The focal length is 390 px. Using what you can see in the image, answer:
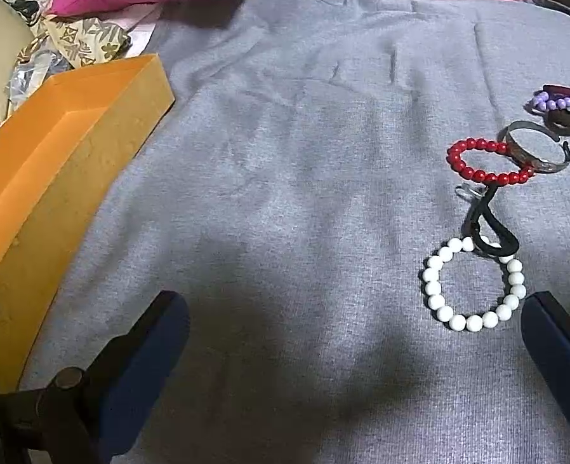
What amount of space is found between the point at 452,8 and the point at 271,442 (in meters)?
0.64

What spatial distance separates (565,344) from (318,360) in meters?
0.15

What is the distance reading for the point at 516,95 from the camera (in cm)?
33.2

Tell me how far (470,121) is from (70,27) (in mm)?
685

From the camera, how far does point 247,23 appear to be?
0.54 meters

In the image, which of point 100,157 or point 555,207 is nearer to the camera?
point 555,207

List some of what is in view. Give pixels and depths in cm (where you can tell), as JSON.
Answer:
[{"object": "open orange box", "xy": [15, 204]}, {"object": "white bead bracelet", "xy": [474, 286]}, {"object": "red bead bracelet", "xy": [485, 160]}, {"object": "purple bead bracelet", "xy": [546, 101]}, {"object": "silver bangle", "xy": [538, 147]}, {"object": "grey cloth", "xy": [303, 191], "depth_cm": 30.0}]

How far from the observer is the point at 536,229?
0.23 m

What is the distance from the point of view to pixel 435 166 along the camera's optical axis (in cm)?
28.4

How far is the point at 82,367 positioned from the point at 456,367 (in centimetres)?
23.1

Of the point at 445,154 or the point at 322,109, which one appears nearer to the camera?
the point at 445,154

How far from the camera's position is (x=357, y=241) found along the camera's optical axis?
0.26m

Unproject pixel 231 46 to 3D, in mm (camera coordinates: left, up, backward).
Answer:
(86, 264, -518)

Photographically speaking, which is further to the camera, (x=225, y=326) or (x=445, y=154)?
(x=445, y=154)

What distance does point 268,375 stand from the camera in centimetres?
21.0

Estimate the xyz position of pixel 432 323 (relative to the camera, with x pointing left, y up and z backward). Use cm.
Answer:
(-8.2, -5.4, -20.8)

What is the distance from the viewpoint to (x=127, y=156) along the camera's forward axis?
349mm

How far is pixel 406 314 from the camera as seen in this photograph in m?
0.22
